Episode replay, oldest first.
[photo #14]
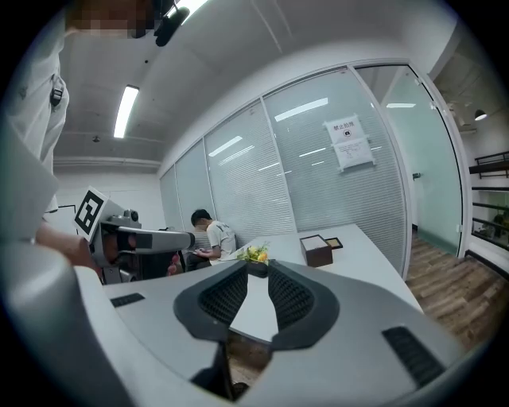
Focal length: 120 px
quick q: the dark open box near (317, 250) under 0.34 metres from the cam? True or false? False
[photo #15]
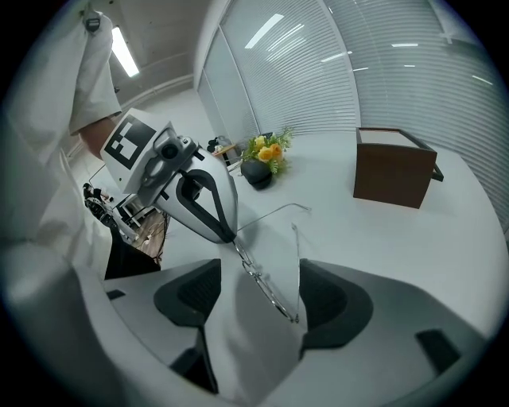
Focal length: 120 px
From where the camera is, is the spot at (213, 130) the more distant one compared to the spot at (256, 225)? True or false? True
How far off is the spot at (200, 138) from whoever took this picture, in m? 2.827
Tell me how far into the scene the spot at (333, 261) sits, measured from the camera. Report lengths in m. 0.122
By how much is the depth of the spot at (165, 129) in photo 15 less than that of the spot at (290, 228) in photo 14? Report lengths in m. 1.099
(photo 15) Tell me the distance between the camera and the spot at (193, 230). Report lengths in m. 0.126
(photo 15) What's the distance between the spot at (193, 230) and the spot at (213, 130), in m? 3.569
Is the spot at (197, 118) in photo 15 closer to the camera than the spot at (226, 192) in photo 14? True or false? False
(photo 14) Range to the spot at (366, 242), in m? 0.546
